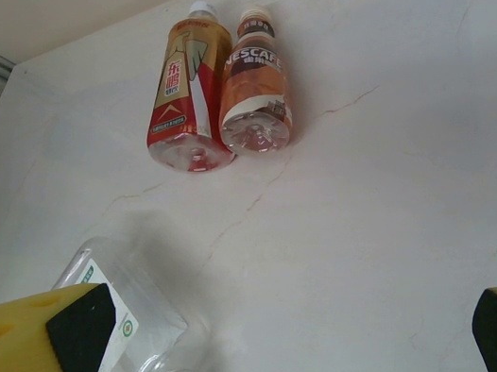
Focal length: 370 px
In the wrist camera, up or down from the end effector centerline, how far is the label located at column 127, row 324? Use a full sentence.
The up/down move of the end effector in its own frame that lines it up with the label located at column 127, row 324 is 144 mm down.

Along the line the hand is pointing, how far ahead of the fingertips does the label located at column 127, row 324 lie? Use a full sentence.
Projected onto the approach axis, the distance from the fingertips to the label located at column 127, row 324 comes to 116 mm.

Please estimate the fingertips' distance from the brown bottle located at column 255, row 105. Use a full sentence.
From the end effector fingertips to the brown bottle located at column 255, row 105 it is 198 mm.

